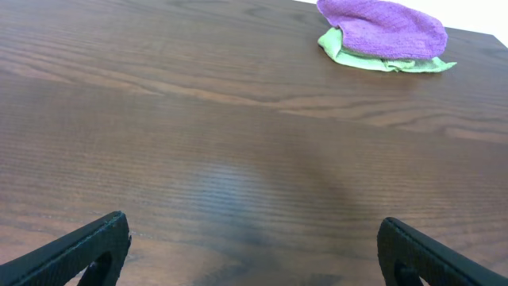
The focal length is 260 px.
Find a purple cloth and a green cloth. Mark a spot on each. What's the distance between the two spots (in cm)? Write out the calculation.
Purple cloth: at (392, 32), depth ≈ 40.8 cm
Green cloth: at (348, 58), depth ≈ 40.1 cm
Offset in the image plane ≈ 8.7 cm
Depth offset = 40.8 - 40.1 = 0.7 cm
Total distance = sqrt(offset in the image plane^2 + depth offset^2) = sqrt(8.7^2 + 0.7^2) = 8.7 cm
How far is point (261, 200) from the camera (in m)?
0.237
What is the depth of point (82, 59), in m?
0.328
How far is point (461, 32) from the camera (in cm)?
54.5
